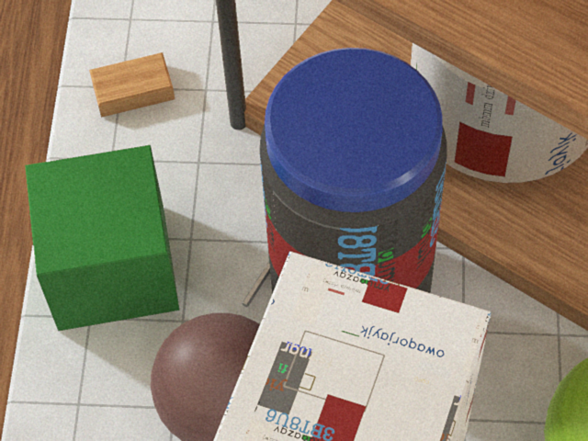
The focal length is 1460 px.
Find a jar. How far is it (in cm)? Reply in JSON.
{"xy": [355, 166], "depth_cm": 51.2}
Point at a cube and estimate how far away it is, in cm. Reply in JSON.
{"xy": [101, 238], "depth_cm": 60.0}
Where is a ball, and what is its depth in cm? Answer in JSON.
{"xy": [200, 373], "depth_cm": 56.8}
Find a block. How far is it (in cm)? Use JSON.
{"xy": [131, 84], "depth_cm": 68.9}
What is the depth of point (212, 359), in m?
0.569
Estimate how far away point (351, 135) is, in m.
0.519
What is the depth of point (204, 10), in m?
0.724
